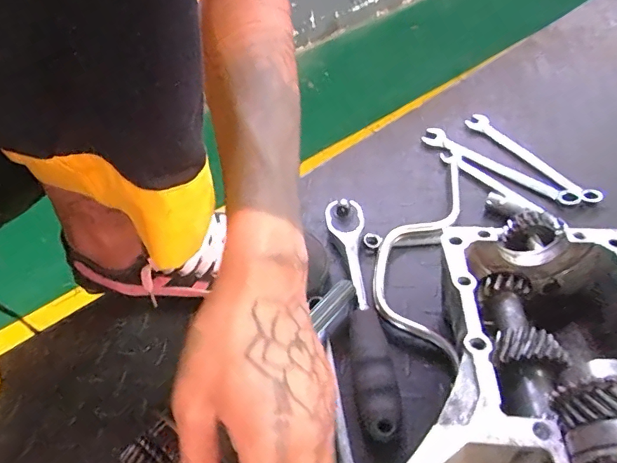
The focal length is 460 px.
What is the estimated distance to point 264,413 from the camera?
22.1 centimetres

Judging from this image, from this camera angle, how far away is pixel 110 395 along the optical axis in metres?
0.400

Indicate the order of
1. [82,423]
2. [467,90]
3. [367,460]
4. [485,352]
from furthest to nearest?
[467,90]
[82,423]
[367,460]
[485,352]

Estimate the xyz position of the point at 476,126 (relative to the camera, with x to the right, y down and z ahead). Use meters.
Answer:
(0.226, -0.140, 0.620)

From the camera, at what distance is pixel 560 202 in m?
0.522

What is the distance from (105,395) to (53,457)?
2.26 inches

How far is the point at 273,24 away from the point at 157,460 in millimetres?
291

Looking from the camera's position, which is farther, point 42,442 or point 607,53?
point 607,53

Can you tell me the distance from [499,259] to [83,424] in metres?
0.370

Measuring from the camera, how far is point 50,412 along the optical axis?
0.391 meters

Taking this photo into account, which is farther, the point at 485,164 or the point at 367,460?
the point at 485,164

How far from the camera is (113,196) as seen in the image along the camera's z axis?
0.255 meters

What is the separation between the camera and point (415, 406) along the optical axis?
37.5cm

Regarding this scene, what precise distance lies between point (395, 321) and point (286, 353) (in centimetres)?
19.7

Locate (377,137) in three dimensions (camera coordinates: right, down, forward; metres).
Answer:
(0.091, -0.125, 0.609)

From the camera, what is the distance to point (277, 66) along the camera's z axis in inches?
12.02

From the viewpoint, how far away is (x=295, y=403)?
23.0 centimetres

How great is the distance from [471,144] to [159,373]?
461 mm

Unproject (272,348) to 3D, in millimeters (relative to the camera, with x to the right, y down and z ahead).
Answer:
(-18, 60, 238)

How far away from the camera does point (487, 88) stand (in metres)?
0.659

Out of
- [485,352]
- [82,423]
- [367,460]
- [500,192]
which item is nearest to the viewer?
[485,352]

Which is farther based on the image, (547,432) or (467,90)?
(467,90)

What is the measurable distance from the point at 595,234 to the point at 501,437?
198mm
